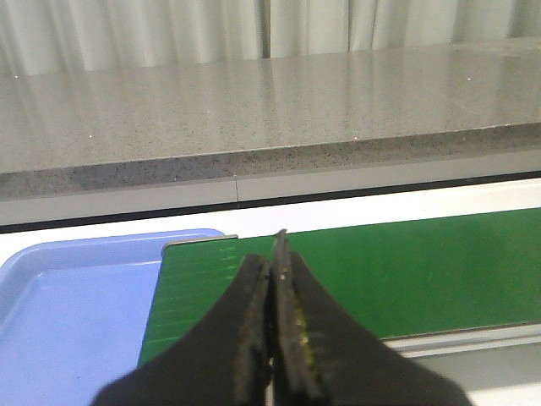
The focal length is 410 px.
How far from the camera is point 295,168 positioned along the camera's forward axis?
60.2 cm

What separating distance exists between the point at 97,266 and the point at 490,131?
1.844ft

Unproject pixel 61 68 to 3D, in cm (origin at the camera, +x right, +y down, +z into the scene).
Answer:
(-55.2, -30.5, 109.9)

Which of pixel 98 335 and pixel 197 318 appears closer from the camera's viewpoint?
pixel 197 318

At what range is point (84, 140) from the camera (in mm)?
647

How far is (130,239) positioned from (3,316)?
0.483ft

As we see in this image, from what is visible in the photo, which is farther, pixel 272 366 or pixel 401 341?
pixel 401 341

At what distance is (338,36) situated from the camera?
111.2 centimetres

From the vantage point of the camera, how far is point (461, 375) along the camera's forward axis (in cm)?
36.0

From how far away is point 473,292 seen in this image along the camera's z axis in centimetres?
34.7

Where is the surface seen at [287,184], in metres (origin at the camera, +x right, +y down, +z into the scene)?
(0.025, 0.001, 0.615)

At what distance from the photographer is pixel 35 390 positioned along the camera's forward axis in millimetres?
365

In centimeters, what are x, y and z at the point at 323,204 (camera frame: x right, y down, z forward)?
(7.8, 3.0, 61.9)

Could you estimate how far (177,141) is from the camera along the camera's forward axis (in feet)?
2.05

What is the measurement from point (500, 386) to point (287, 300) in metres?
0.35

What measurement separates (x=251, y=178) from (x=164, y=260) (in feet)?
0.73

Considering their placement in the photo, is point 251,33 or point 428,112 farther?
point 251,33

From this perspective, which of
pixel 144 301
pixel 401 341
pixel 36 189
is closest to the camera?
pixel 401 341

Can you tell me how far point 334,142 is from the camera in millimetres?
588

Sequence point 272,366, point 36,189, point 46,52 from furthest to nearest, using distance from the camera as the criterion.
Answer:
point 46,52
point 36,189
point 272,366

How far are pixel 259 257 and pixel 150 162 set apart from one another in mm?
492

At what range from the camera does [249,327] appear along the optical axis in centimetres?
7.8

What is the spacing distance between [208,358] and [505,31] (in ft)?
4.42
